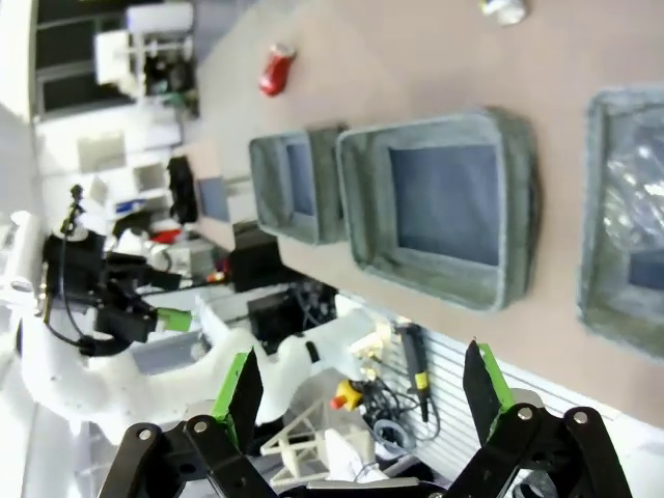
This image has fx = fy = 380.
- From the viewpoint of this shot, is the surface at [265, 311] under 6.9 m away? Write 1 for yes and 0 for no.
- 1
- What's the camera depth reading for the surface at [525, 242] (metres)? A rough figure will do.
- About 0.4 m.
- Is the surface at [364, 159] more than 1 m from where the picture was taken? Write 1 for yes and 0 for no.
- 0
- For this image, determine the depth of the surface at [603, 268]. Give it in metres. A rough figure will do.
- Roughly 0.3 m from the viewpoint.
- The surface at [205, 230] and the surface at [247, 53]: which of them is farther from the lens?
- Probably the surface at [247, 53].
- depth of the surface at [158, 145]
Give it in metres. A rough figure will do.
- It's 5.8 m away.
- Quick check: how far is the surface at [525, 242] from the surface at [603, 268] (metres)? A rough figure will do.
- Around 0.1 m, point to point.
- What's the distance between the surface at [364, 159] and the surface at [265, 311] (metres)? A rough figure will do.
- Roughly 2.5 m in a straight line.
